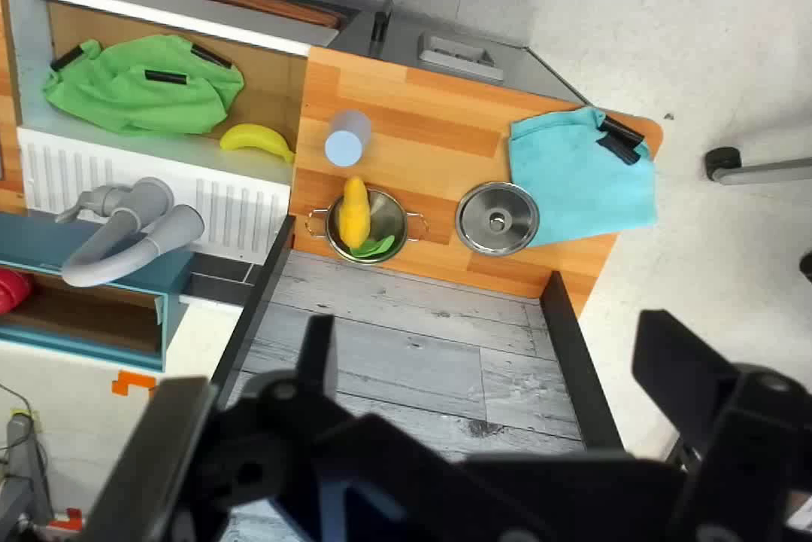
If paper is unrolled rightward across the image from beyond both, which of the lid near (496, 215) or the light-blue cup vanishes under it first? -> the light-blue cup
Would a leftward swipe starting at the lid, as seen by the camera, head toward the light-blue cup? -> yes
